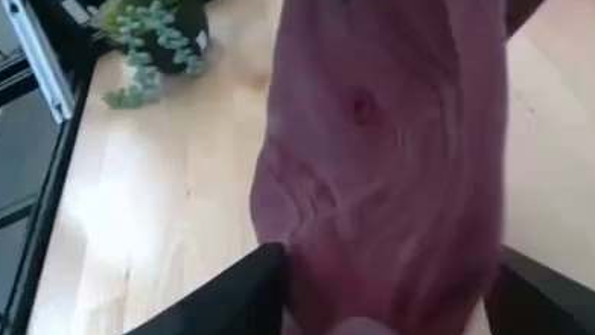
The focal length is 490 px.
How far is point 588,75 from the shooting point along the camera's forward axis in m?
0.299

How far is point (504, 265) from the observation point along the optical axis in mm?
92

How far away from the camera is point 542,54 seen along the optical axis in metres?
0.326

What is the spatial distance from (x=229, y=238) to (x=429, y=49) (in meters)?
0.272

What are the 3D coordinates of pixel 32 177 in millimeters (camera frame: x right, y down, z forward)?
(-254, 10, 499)

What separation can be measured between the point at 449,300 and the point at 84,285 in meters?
0.351

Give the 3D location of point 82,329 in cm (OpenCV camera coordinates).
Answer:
(-14.9, 11.3, 35.3)

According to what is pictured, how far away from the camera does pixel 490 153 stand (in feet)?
0.288

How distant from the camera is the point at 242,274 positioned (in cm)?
8.7

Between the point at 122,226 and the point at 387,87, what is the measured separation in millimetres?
347

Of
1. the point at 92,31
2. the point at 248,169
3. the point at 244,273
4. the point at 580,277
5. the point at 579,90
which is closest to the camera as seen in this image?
the point at 244,273

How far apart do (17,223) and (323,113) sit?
430 mm

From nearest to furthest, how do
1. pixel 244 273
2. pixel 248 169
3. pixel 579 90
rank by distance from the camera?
1. pixel 244 273
2. pixel 579 90
3. pixel 248 169

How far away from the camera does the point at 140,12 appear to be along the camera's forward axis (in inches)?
18.65

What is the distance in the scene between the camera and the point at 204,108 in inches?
18.16

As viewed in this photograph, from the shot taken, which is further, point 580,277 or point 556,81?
point 556,81

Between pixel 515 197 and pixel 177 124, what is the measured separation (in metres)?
0.307

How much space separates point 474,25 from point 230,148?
332mm

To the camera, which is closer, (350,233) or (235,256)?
(350,233)

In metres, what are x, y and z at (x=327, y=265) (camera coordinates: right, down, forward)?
(0.007, 0.021, 0.104)

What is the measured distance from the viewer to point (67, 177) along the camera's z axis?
0.486 metres

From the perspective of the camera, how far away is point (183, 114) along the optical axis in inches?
18.47

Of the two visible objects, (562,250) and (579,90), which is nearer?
(562,250)
